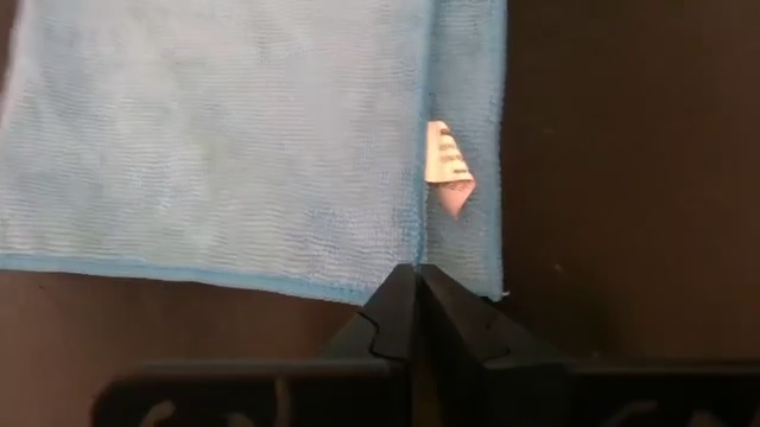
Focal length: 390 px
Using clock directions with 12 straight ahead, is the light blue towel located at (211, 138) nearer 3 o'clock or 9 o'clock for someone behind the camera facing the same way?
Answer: 9 o'clock
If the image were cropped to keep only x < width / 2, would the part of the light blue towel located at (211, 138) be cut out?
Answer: No
